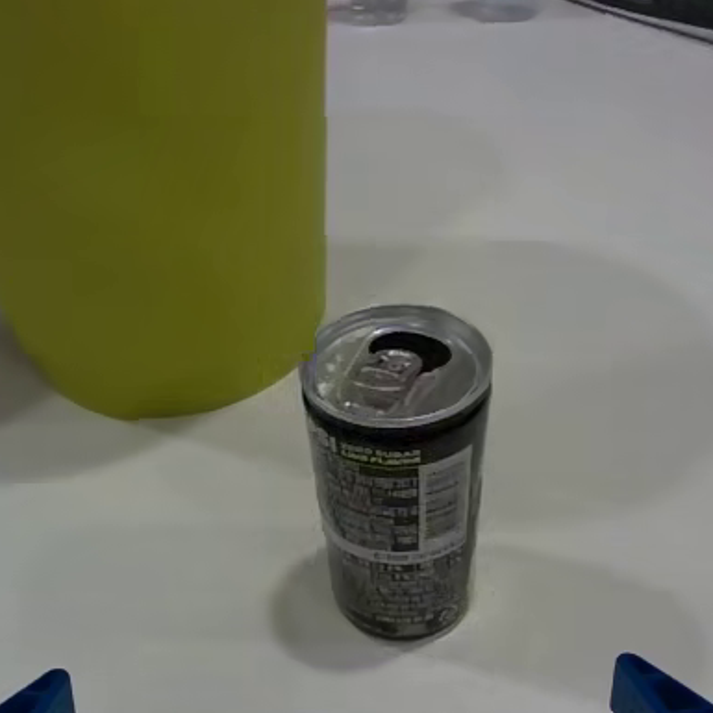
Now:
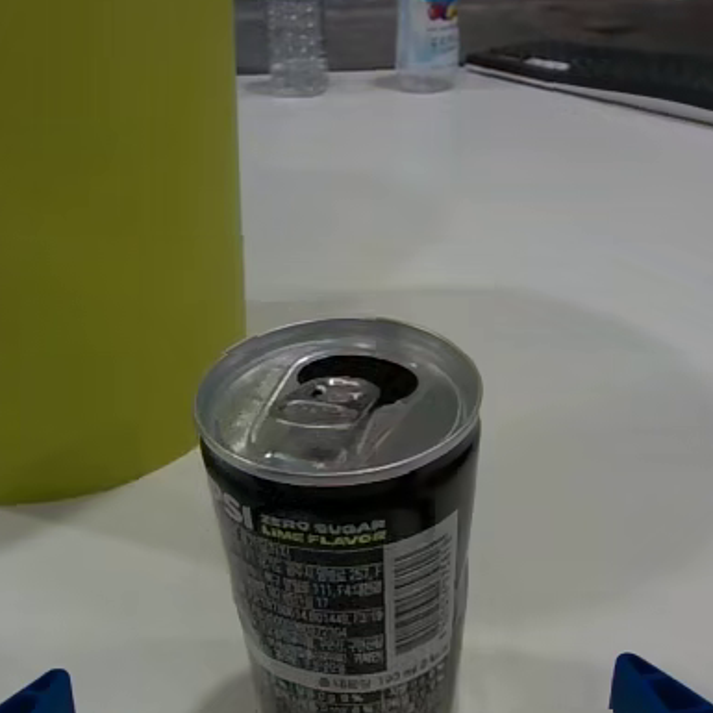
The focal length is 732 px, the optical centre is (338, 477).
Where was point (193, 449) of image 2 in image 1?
[279, 378]
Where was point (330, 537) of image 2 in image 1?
[384, 459]
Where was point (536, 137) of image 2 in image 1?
[607, 77]
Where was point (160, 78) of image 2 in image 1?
[268, 87]
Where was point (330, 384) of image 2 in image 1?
[390, 355]
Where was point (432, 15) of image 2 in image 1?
out of view
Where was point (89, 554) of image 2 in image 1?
[200, 460]
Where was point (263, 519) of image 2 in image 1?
[342, 446]
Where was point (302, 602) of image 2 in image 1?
[364, 501]
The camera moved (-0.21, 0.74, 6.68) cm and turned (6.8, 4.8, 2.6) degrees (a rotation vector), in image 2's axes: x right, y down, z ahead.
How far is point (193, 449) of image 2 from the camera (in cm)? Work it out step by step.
Same point in image 1: (279, 378)
Lens distortion: small
With the camera's turn undone = (279, 378) rotated by (-6.8, -4.8, -2.6) degrees = (215, 469)
Shift in x = 215 − 193 = 22 px
Pixels from centre = 215 − 338 = -123 px
Depth = (focal length × move right − pixels from centre × move ahead) ÷ shift = (732 × (-0.21) − (-123) × 6.68) ÷ 22 = (-153.72 − (-821.64)) ÷ 22 = 667.92 ÷ 22 = 30.4 cm
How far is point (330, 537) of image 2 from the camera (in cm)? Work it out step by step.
Same point in image 1: (384, 459)
Lens distortion: small
With the camera's turn undone = (384, 459) rotated by (-6.8, -4.8, -2.6) degrees = (324, 545)
Shift in y = 545 − 537 = 8 px, too small to triangulate
Depth ≈ 12.2 cm
